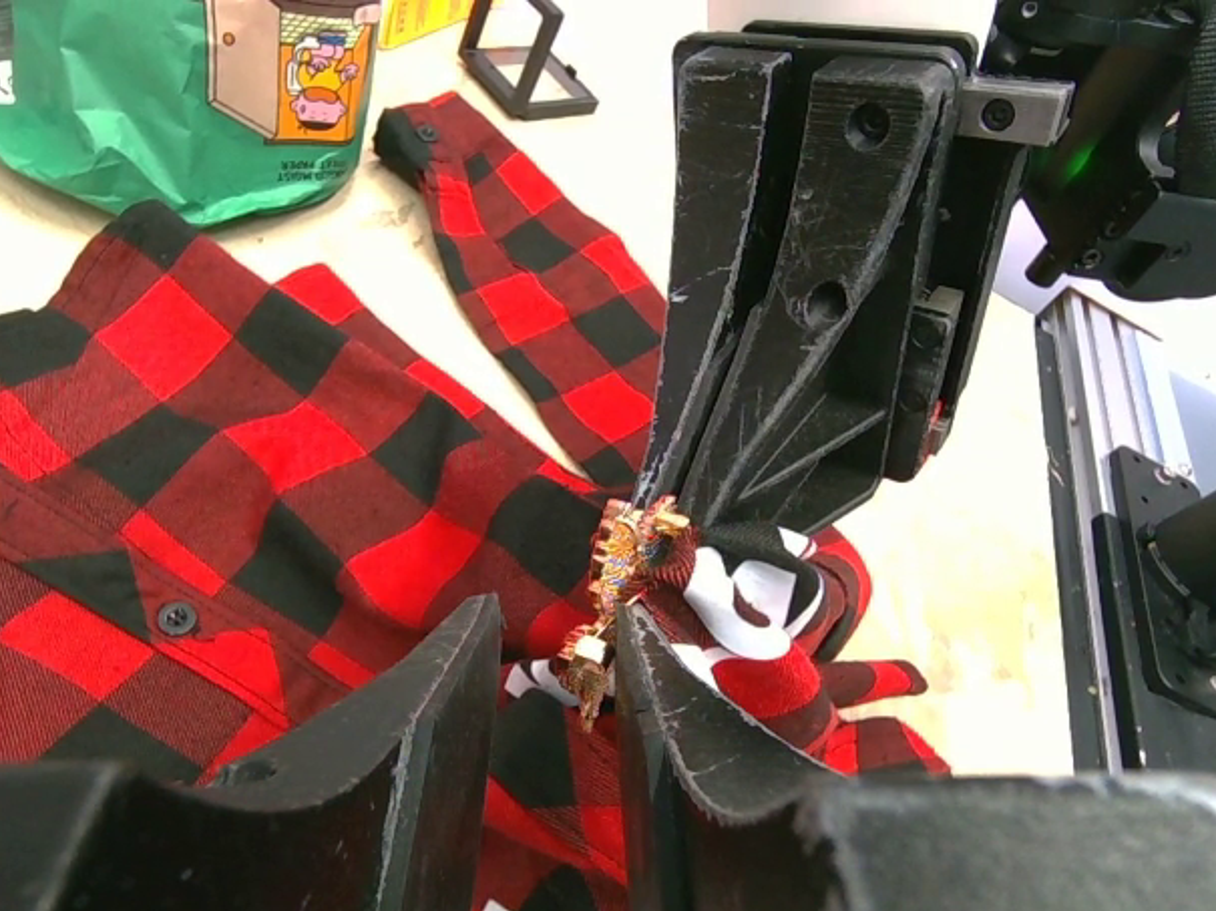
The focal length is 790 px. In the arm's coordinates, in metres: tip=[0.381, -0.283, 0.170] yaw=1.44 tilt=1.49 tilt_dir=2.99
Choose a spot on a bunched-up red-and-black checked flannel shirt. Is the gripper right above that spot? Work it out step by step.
Bunched-up red-and-black checked flannel shirt: pixel (212, 443)
Where the gripper would land: (432, 819)
Gap right in the picture ≈ -0.102 m
Gap up in the picture ≈ 0.124 m
Picture right, in the arm's axes = (cos(yaw), sin(yaw)) = (cos(1.44), sin(1.44)) = (0.130, 0.991)
Picture up, in the arm's axes = (-sin(yaw), cos(yaw)) = (-0.991, 0.130)
Move = gap right * picture right + gap up * picture up = -0.102 * (0.130, 0.991) + 0.124 * (-0.991, 0.130) = (-0.136, -0.085) m
Goal = tip + move = (0.381, -0.283) + (-0.136, -0.085) = (0.245, -0.368) m
Distance to move = sqrt((-0.136)^2 + (-0.085)^2) = 0.160 m
Lined up (within 0.02 m)? 0.160 >= 0.02, so no
